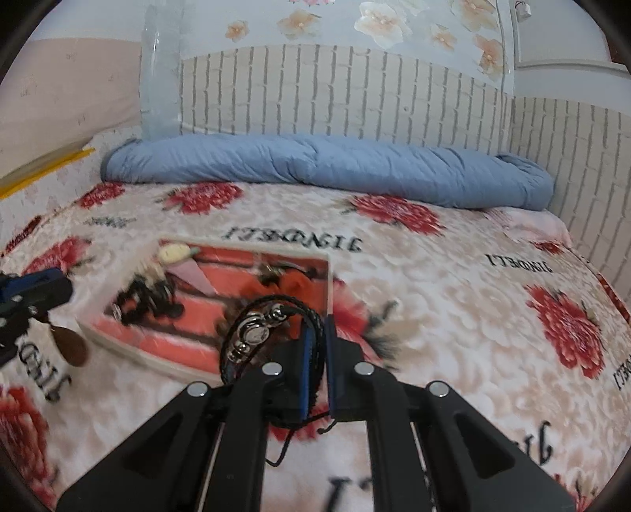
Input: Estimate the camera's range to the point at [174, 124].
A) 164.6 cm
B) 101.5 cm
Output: B)
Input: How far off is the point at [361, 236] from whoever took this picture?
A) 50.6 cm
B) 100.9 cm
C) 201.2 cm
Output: A)
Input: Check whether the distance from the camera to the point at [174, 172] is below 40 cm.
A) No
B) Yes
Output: A)
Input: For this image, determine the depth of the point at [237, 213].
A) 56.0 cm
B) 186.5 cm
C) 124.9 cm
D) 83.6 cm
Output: A)
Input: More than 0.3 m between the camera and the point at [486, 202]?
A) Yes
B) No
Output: A)
